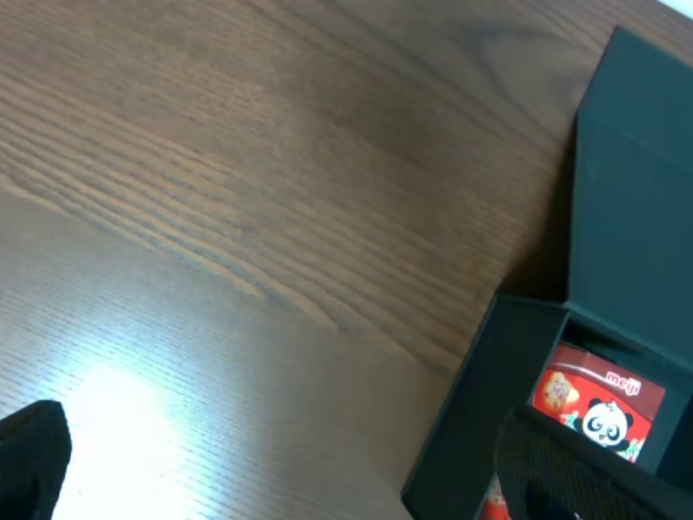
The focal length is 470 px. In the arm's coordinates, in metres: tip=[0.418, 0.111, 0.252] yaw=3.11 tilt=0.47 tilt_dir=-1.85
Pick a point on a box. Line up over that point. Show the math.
Box: pixel (646, 312)
Where the gripper would land: (235, 303)
Error right in the image ≈ 0.272 m
Error up in the image ≈ 0.001 m
Image right, in the arm's axes = (cos(yaw), sin(yaw)) = (cos(3.11), sin(3.11)) = (-1.000, 0.032)
Image up, in the arm's axes = (-sin(yaw), cos(yaw)) = (-0.032, -1.000)
Move = error right · image right + error up · image up = 0.272 · (-1.000, 0.032) + 0.001 · (-0.032, -1.000) = (-0.272, 0.008) m
Goal = tip + move = (0.418, 0.111) + (-0.272, 0.008) = (0.146, 0.119) m
Distance to move = √((-0.272)² + 0.008²) = 0.272 m
Lined up before the move (within 0.02 m)? 0.272 ≥ 0.02, so no
